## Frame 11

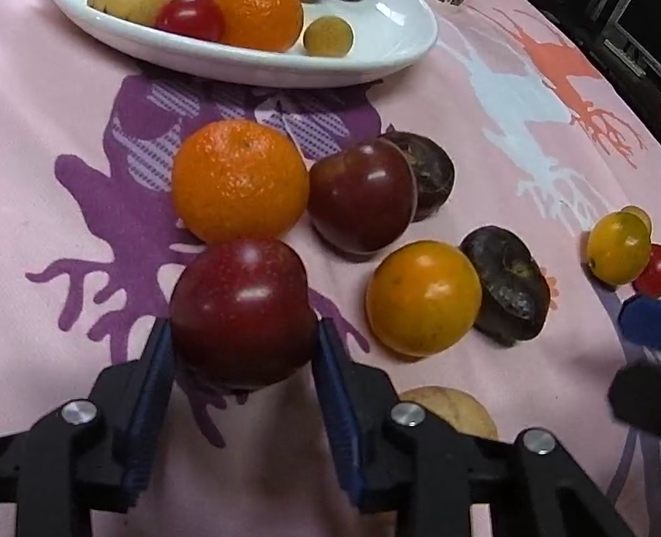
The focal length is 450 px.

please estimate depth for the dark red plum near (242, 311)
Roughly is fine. From where the picture was taken, the dark red plum near (242, 311) is about 10 centimeters away.
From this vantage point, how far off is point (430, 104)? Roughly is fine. The range from the camera to point (430, 104) is 25 centimeters.
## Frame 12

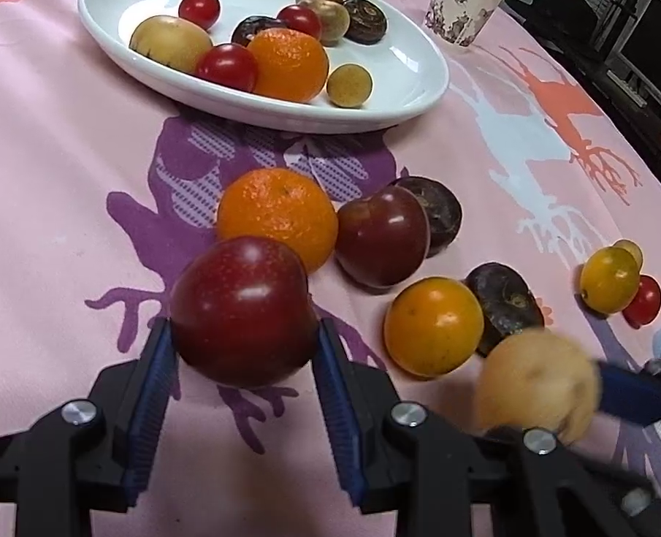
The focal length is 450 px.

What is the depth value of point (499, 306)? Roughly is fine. Point (499, 306) lies at roughly 19 centimeters from the camera.
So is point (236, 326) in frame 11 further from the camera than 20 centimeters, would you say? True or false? false
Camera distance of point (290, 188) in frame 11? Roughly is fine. From where the picture was taken, point (290, 188) in frame 11 is about 14 centimeters away.
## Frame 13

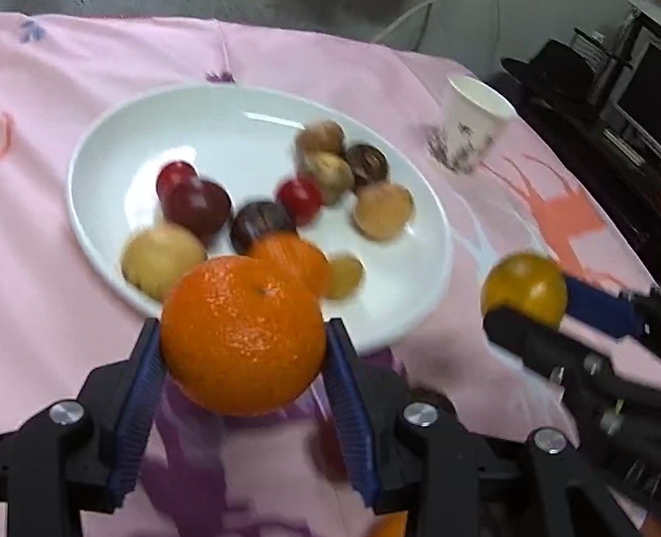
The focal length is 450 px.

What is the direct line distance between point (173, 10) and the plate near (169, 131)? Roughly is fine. Measured in 3D, the distance from point (173, 10) to the plate near (169, 131) is 74 centimeters.
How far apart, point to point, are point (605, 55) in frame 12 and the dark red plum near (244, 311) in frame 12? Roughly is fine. The segment joining point (605, 55) in frame 12 and the dark red plum near (244, 311) in frame 12 has a length of 167 centimeters.
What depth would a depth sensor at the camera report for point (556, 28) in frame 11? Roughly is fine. In camera coordinates, point (556, 28) in frame 11 has a depth of 44 centimeters.
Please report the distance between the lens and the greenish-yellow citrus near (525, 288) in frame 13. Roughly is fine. Along the camera's viewing axis, the greenish-yellow citrus near (525, 288) in frame 13 is 17 centimeters out.
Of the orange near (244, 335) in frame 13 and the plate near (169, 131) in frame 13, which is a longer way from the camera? Comparing the orange near (244, 335) in frame 13 with the plate near (169, 131) in frame 13, the object at greater depth is the plate.
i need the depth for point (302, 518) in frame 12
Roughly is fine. The distance between the camera and point (302, 518) in frame 12 comes out to 13 centimeters.
